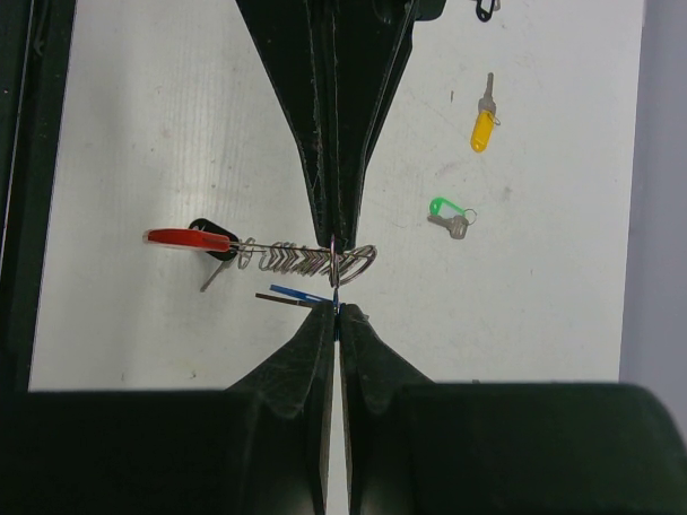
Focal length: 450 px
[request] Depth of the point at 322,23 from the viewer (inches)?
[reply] 4.0 inches
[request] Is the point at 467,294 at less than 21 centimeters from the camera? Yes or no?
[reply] no
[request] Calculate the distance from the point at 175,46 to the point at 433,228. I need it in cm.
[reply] 28.7 centimeters
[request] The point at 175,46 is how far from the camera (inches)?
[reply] 13.3 inches
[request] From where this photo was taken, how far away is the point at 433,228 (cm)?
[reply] 46.3 centimeters
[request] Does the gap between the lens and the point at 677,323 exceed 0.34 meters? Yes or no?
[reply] yes
